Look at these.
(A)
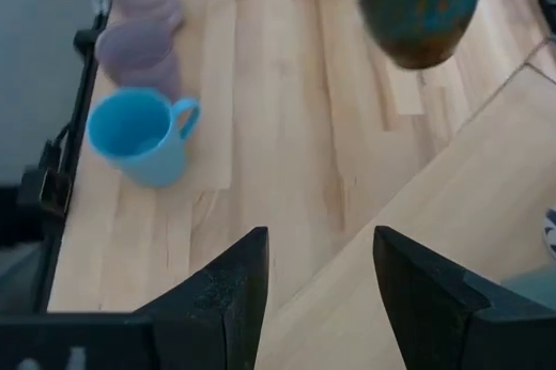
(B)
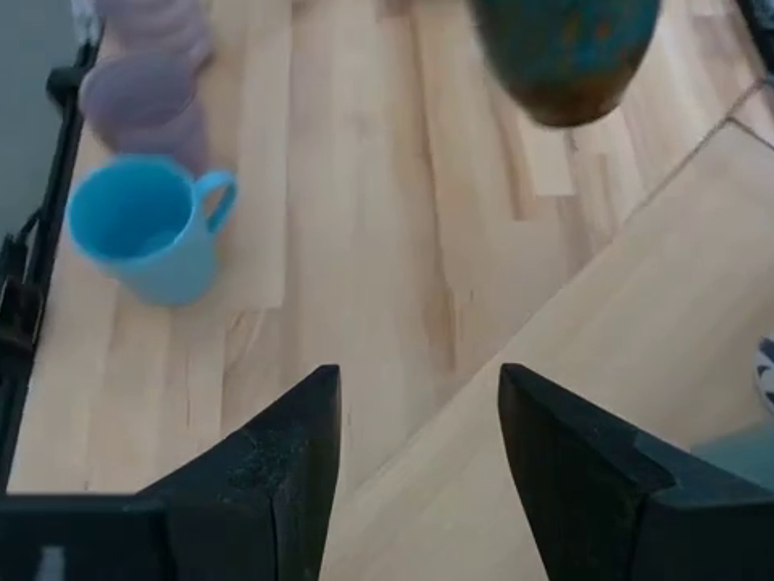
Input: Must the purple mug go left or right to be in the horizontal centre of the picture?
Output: right
